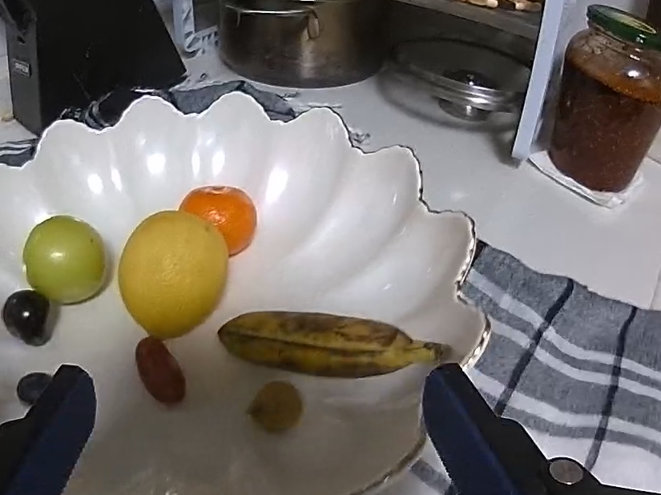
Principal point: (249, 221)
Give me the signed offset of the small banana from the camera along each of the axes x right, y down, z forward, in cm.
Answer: (1.9, 4.8, 21.2)
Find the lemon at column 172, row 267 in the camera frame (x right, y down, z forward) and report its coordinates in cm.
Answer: (-3.9, 1.5, 22.4)
